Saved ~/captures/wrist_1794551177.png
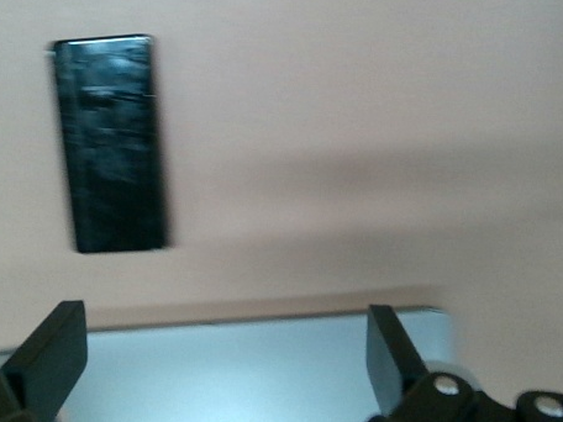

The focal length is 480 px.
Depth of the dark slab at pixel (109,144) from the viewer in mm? approximately 353 millimetres
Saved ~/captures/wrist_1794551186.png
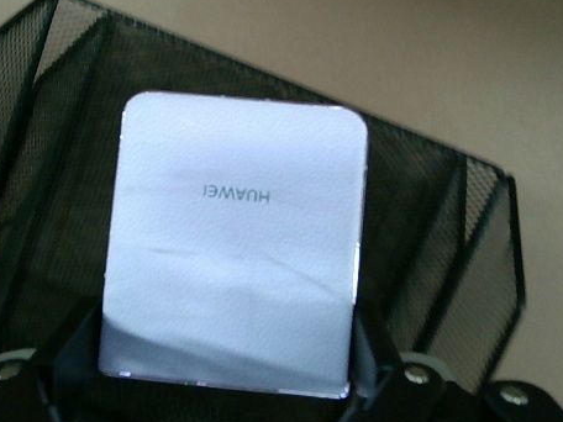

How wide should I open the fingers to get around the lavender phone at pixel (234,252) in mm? approximately 75 millimetres
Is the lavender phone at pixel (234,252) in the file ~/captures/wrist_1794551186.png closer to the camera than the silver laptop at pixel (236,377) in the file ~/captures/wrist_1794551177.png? yes
